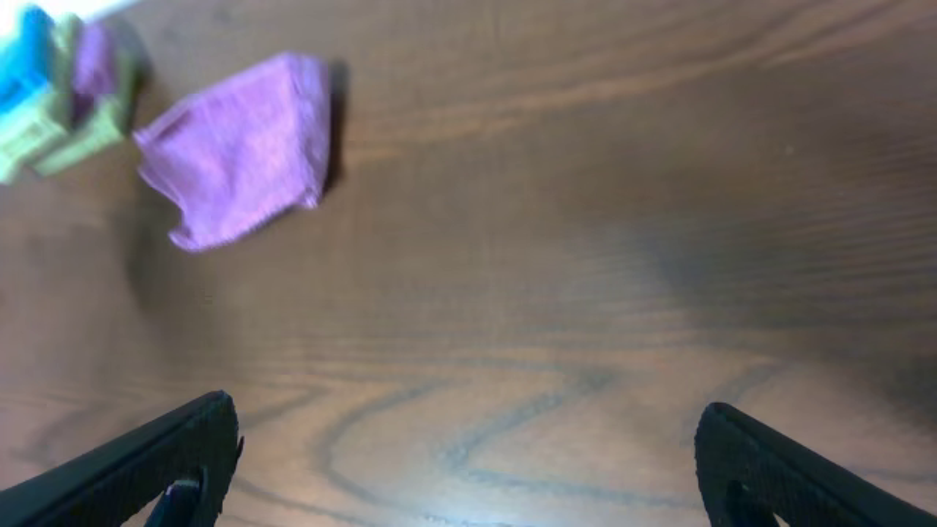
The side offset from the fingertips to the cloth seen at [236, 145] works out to 19.1 cm left.
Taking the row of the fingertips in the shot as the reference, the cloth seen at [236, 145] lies above it.
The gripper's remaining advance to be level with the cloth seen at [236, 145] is 32.4 cm.
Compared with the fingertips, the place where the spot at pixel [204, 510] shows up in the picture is lower.
